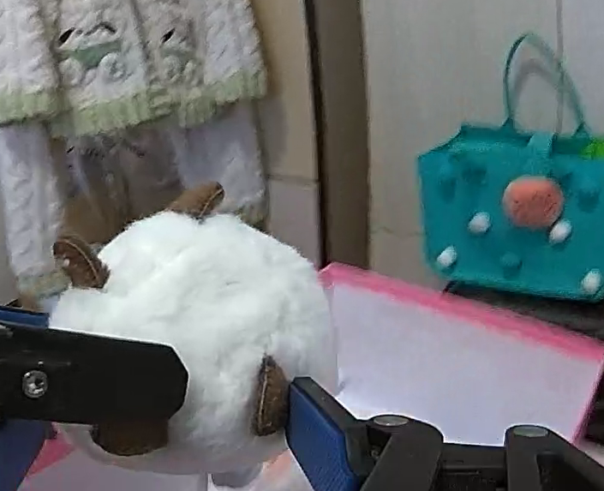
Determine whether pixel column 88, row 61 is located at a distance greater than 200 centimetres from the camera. No
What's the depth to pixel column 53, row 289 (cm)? Around 114.3 centimetres.
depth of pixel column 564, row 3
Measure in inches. I'd say 35.6 inches.
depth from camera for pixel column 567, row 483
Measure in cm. Depth: 8.7 centimetres.
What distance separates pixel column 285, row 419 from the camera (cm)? Around 15.2 centimetres.
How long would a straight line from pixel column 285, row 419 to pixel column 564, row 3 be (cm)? That's roughly 96.2 centimetres.
